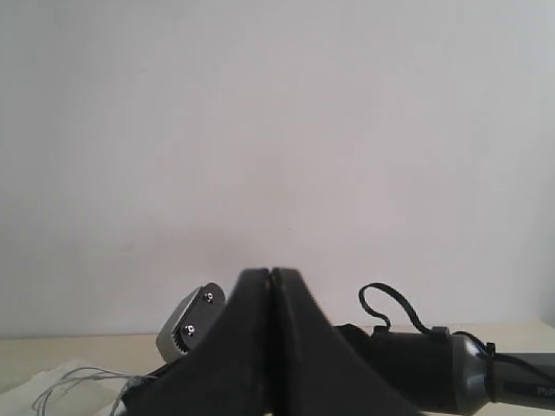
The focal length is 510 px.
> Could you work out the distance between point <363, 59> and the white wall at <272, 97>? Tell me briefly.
Around 0.151 meters.
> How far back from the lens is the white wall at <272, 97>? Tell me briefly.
Around 0.718 meters.
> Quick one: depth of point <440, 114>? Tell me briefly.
Maybe 0.823 meters.
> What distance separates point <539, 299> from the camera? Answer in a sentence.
Point <539, 299> sits about 1.055 meters away.
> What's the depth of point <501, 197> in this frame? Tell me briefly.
Close to 0.930 meters.
